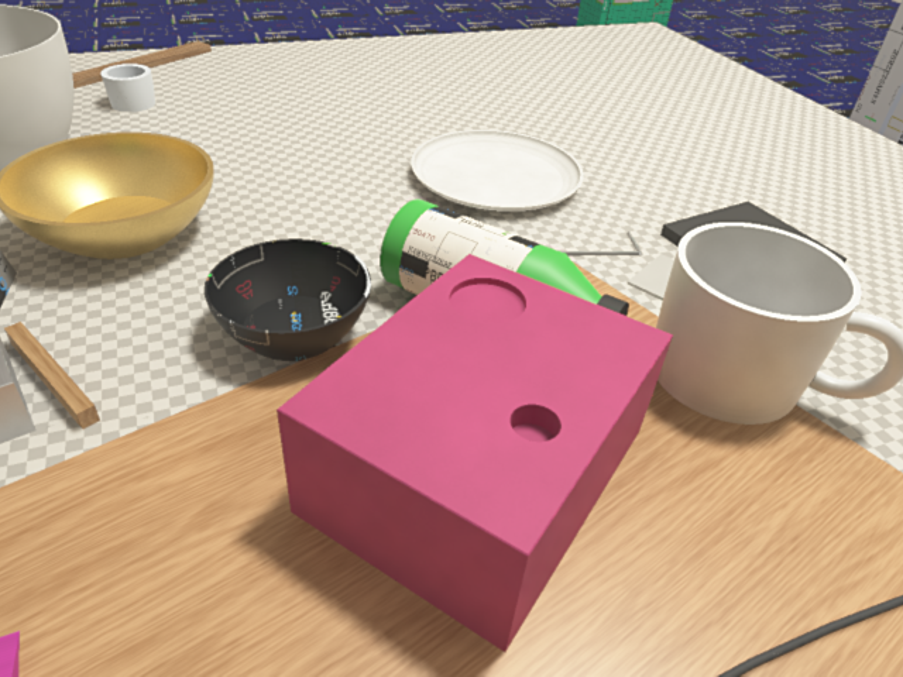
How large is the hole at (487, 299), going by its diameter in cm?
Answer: 3.7 centimetres.
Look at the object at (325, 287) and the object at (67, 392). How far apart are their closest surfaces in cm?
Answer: 7.2 centimetres.
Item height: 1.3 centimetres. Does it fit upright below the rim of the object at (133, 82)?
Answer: Yes.
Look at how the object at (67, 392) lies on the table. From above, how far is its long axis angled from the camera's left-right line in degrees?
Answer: 43°.
